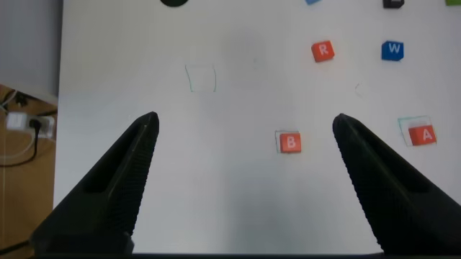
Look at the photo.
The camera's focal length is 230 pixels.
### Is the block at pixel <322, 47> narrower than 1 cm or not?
no

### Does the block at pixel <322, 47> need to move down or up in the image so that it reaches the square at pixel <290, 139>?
down

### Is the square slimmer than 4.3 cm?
yes

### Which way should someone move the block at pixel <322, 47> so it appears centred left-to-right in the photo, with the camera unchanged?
left

